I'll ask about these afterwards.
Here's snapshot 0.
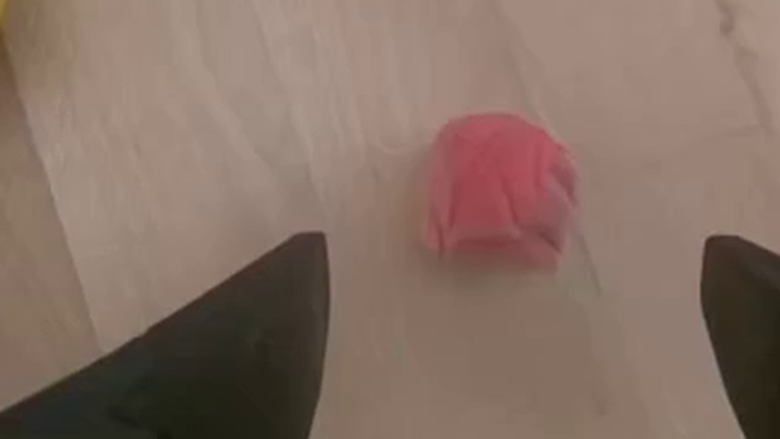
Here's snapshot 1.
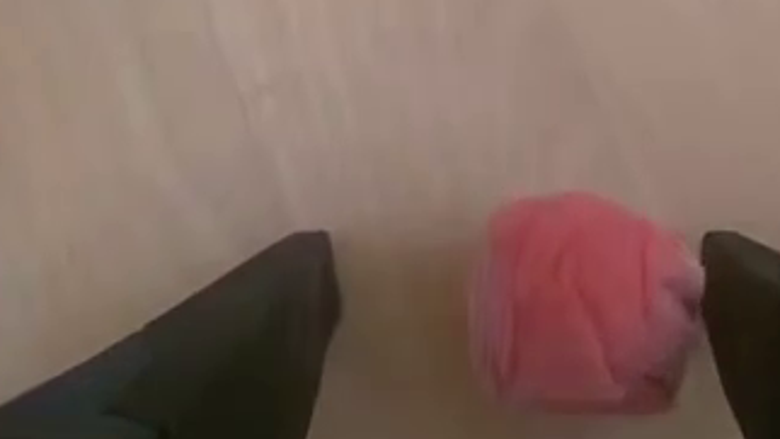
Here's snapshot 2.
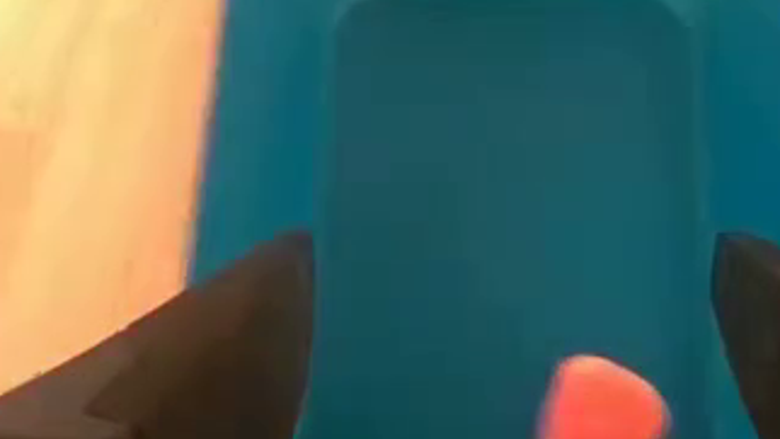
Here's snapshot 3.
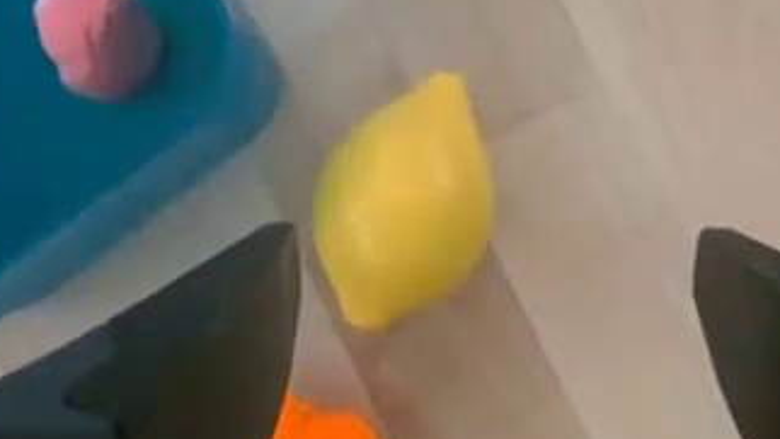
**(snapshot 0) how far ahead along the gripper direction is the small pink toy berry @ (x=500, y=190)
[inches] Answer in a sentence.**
The approach depth from the fingertips to the small pink toy berry @ (x=500, y=190) is about 1.5 inches.

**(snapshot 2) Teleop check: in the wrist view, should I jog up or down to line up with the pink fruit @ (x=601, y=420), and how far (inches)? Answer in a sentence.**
In the eye-in-hand camera, the up/down gap between the gripper's aim and the pink fruit @ (x=601, y=420) is 2.5 inches down.

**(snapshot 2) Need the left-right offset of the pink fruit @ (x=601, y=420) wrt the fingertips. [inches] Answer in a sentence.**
Measured left/right from the fingertips, the pink fruit @ (x=601, y=420) sits 1.2 inches to the right.

